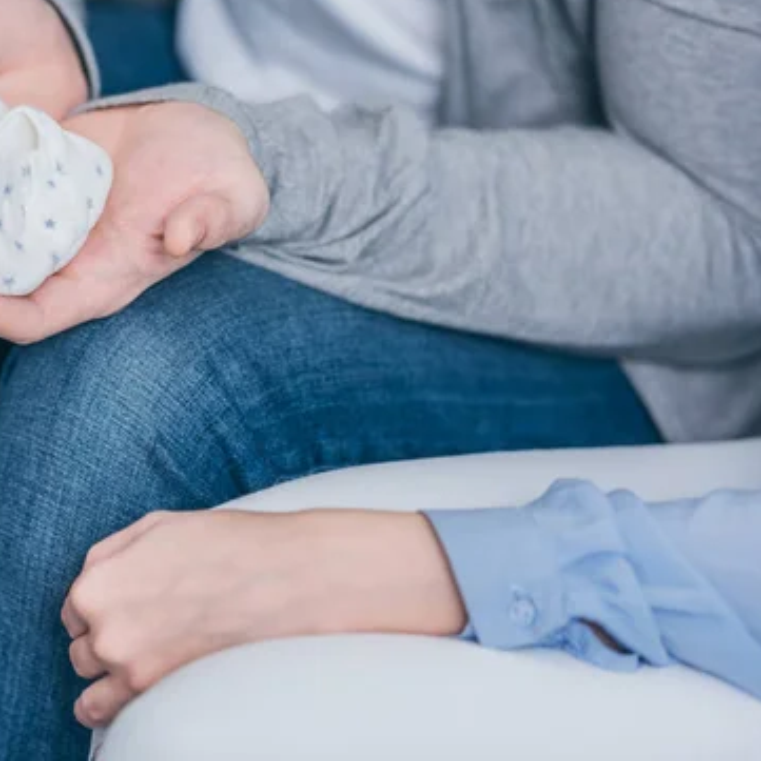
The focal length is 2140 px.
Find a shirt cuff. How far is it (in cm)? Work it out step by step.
Location: (502, 574)
Endpoints: (464, 511), (542, 639)
Size in pixels = sqrt((542 - 464)^2 + (639 - 511)^2) = 150 px
Actual size: about 7.5 cm
Depth = focal length * actual size / size in pixels = 2140 * 7.5 / 150 = 107.0 cm
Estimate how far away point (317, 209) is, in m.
1.212
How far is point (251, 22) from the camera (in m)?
1.459
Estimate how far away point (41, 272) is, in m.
1.141
